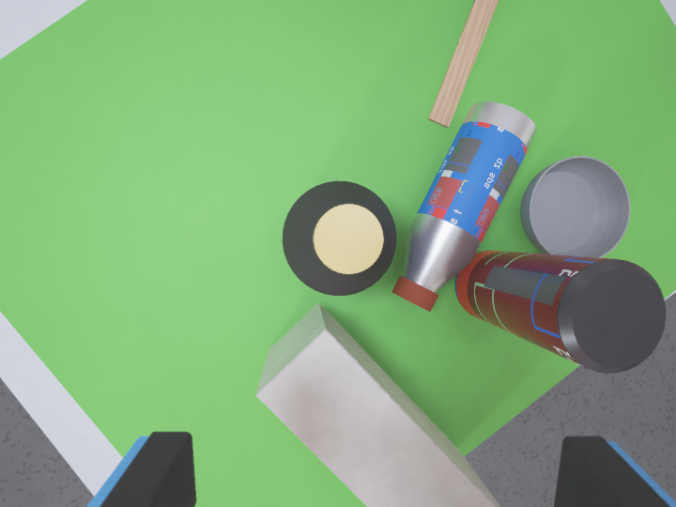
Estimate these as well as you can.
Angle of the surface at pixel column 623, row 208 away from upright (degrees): 4
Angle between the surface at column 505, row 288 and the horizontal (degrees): 90
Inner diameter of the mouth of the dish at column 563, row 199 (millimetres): 74
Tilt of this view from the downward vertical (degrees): 6
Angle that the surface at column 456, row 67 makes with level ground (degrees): 0
